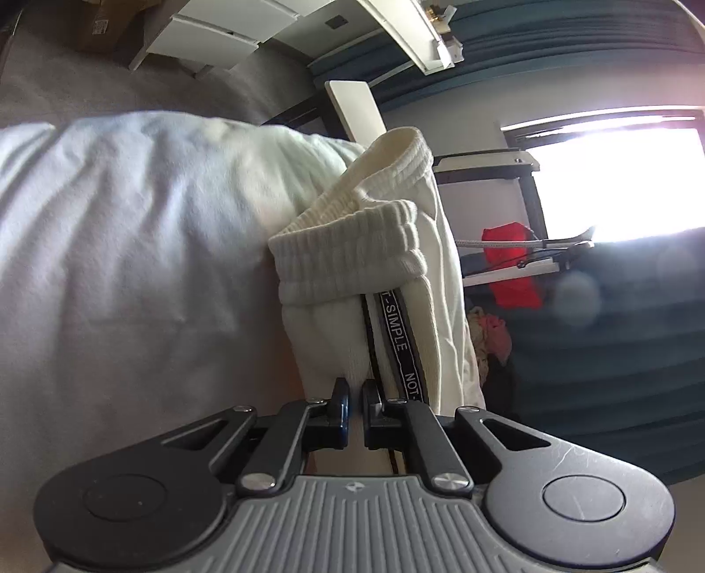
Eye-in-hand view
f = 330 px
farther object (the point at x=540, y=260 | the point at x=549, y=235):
the point at x=549, y=235
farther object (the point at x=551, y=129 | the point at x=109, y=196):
the point at x=551, y=129
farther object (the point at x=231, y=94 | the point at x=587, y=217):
the point at x=587, y=217
